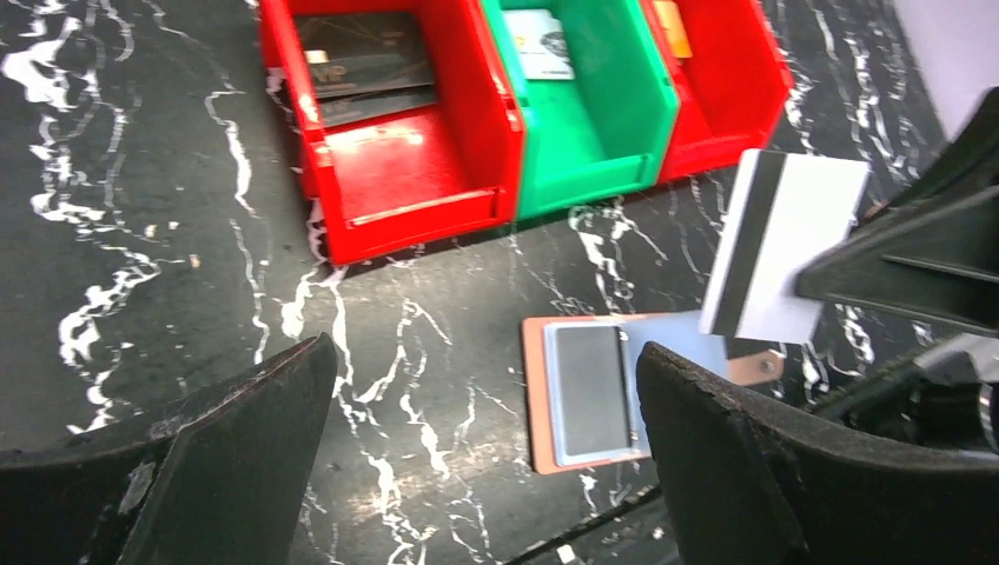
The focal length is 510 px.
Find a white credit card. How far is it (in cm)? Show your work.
Pixel: (795, 191)
Edges: (759, 340), (807, 155)
Span in pixels = √((807 − 759)² + (340 − 155)²) = 191 px
Actual span ≈ 8.4 cm
Distance = focal length × actual span ÷ span in pixels = 510 × 8.4 ÷ 191 = 22.4 cm
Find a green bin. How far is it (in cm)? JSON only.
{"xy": [597, 117], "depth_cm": 40.4}
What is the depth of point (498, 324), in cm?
35.0
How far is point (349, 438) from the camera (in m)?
0.30
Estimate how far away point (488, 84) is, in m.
0.30
